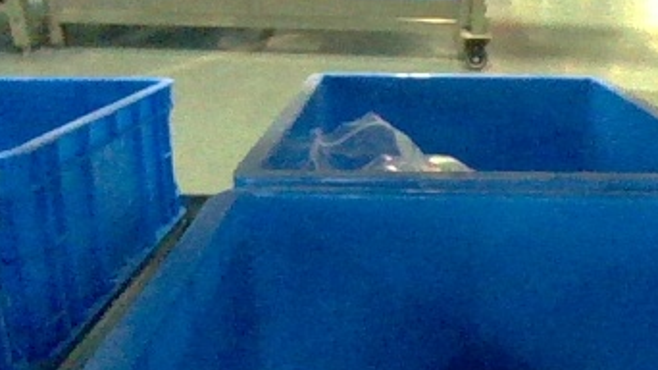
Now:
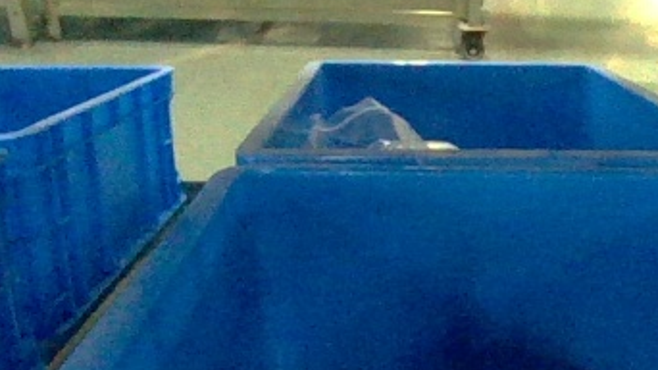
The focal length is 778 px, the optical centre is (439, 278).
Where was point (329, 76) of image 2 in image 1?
[331, 89]
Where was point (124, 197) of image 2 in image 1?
[121, 213]
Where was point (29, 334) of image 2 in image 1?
[22, 357]
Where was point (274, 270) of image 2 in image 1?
[272, 296]
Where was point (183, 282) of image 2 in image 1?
[176, 318]
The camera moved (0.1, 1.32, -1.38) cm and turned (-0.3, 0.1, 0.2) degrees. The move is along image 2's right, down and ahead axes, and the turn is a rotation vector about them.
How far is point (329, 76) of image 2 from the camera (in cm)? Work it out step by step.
Match in image 1: (331, 89)
Lens distortion: small
Without the rotation = (331, 89) rotated by (0.3, -0.1, -0.2) degrees = (329, 85)
Parallax in y = 85 - 76 = 9 px, too small to triangulate
Depth ~ 91.3 cm
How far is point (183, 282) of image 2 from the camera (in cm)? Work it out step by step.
Match in image 1: (176, 318)
Lens distortion: small
Without the rotation = (176, 318) rotated by (0.3, -0.1, -0.2) degrees = (175, 315)
Parallax in y = 315 - 282 = 33 px
Pixels from centre = 315 - 278 = 37 px
Depth = (focal length * move down - pixels from centre * move ahead) / parallax = (778 * 1.32 - 37 * (-1.38)) / 33 = (1026.96 - (-51.06)) / 33 = 1078.02 / 33 = 32.7 cm
